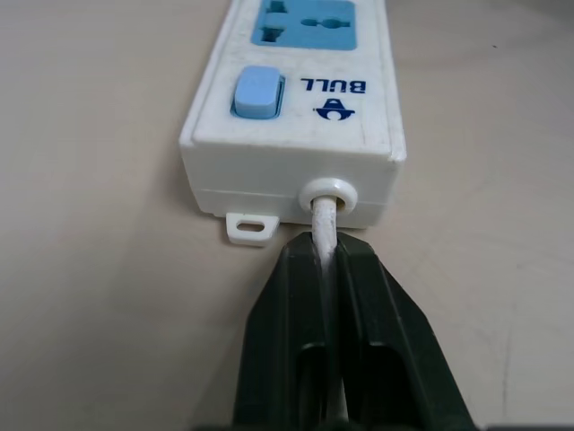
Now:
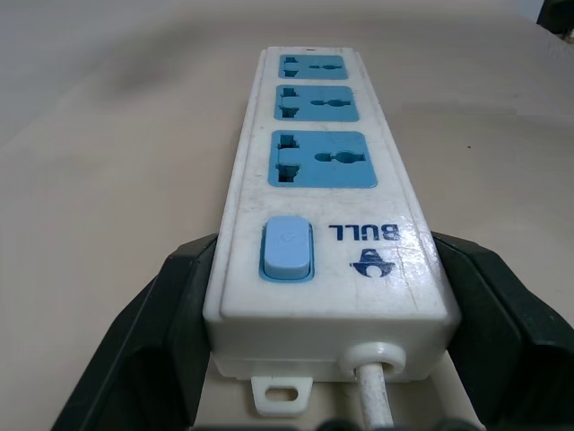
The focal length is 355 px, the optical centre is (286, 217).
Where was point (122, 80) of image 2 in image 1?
out of view
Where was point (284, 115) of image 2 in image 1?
out of view
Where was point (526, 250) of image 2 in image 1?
[517, 146]
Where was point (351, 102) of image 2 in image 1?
out of view
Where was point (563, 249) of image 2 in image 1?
[550, 151]
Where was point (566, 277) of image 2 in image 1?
[544, 172]
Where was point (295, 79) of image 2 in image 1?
out of view
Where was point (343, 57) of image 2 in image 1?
out of view
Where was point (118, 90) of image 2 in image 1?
out of view
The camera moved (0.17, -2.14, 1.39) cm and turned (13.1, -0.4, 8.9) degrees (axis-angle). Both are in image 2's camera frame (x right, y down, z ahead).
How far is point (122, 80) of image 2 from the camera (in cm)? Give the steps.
Match in image 1: out of view, so can't triangulate
Depth: about 25.6 cm
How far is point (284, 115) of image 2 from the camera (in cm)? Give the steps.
Match in image 1: out of view, so can't triangulate
Depth: about 14.1 cm
